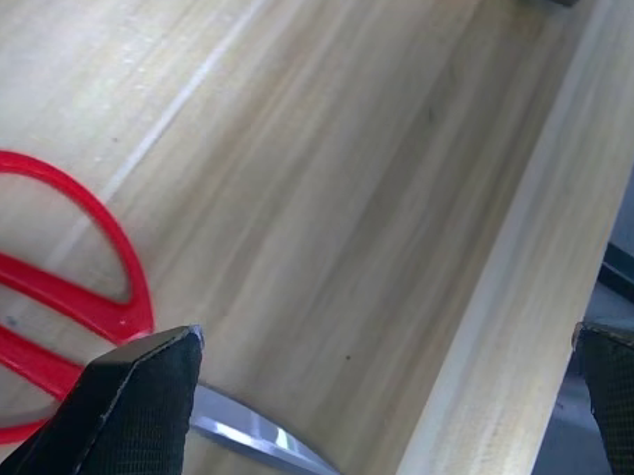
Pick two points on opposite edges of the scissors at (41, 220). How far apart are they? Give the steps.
Real span ≈ 4.0 cm
Endpoints: (11, 288), (63, 173)
Apparent span = sqrt((63 - 11)^2 + (288 - 173)^2) = 126 px
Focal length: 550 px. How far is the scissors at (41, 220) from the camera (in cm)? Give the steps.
Distance = focal length * real span / apparent span = 550 * 4.0 / 126 = 17.5 cm
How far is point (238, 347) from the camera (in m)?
0.19
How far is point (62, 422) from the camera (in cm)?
6.6
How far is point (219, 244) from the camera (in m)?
0.20
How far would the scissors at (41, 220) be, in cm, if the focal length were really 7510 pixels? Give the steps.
Distance = focal length * real span / apparent span = 7510 * 4.0 / 126 = 238.4 cm
